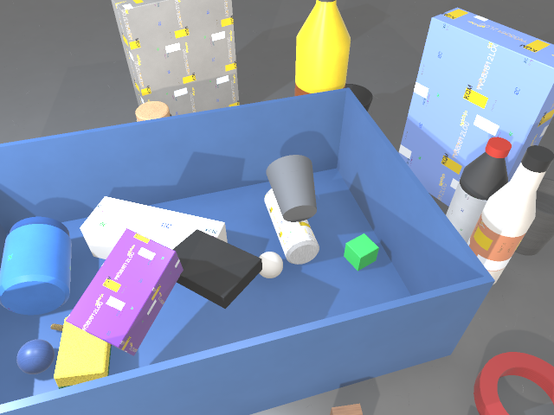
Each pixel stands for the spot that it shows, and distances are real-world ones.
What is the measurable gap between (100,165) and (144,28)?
24.8 centimetres

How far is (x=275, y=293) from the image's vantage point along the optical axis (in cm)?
66.0

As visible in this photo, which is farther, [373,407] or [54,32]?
[54,32]

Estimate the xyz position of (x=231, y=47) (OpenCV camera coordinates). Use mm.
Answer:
(-88, -310, 866)

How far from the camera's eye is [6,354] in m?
0.595

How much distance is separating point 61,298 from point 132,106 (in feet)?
1.720

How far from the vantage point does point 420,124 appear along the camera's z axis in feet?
2.478

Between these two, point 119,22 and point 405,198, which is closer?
point 405,198

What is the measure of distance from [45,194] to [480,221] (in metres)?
0.654

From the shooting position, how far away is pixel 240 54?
3.852 ft

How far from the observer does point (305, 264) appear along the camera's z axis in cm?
69.6

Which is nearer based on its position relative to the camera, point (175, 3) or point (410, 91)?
point (175, 3)

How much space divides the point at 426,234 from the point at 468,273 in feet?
0.285

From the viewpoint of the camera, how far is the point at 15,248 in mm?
610

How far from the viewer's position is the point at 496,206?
58.0 cm

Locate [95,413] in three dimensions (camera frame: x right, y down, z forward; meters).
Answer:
(-0.173, 0.197, 0.430)

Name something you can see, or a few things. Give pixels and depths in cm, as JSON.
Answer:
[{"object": "ball", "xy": [271, 264], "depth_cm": 65.2}, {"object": "box", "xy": [475, 98], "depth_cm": 64.9}, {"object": "bottle", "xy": [510, 213], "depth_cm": 56.8}]

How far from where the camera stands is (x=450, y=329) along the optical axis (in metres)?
0.534
